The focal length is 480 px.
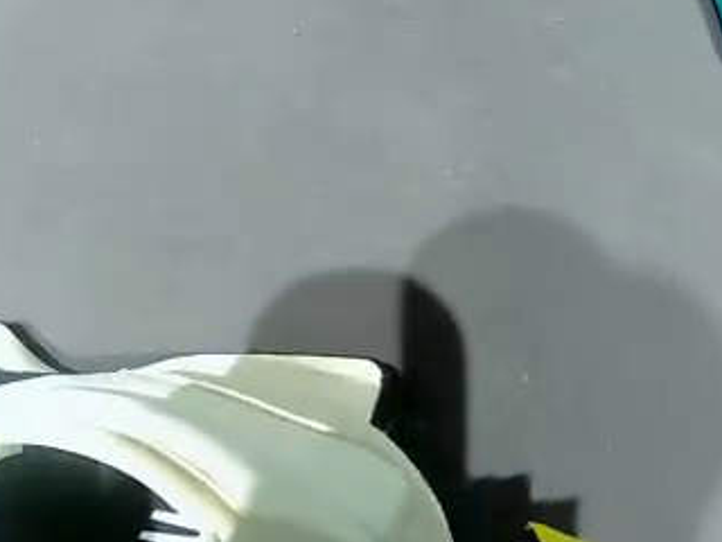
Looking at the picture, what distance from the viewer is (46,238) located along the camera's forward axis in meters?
0.174

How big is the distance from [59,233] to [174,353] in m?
0.079

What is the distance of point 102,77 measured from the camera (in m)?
0.186

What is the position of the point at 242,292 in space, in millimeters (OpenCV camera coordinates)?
(-40, 6, 158)

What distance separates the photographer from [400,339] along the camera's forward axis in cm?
15.0

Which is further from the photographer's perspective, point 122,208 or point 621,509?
point 122,208

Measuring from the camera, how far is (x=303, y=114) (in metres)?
0.169

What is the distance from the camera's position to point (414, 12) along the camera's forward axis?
174 mm

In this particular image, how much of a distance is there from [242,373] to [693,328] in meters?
0.152

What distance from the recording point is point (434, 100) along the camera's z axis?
0.165 meters

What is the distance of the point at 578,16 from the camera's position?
16.9 centimetres

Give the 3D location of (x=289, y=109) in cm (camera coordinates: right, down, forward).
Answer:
(-2.7, -6.0, 17.0)

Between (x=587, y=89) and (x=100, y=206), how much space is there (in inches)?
7.62

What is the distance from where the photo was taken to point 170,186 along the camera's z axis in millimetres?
170

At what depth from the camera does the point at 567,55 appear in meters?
0.165

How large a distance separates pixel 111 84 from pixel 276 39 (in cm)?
7.8

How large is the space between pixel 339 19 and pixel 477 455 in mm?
172

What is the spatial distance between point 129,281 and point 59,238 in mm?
46

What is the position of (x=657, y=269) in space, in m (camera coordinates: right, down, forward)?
(0.103, -0.004, 0.145)

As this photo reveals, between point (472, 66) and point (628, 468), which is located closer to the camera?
point (628, 468)
